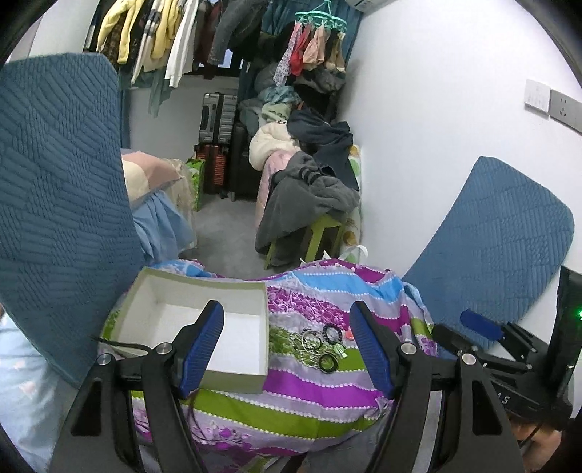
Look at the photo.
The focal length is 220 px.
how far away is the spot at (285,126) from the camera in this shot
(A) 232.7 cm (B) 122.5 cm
(B)
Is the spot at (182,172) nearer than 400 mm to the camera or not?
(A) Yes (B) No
(B)
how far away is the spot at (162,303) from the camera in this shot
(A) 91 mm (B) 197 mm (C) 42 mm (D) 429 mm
(D)
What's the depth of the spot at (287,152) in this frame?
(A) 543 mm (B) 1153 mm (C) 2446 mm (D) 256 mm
(B)
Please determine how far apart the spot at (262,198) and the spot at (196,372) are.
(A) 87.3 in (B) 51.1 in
(B)
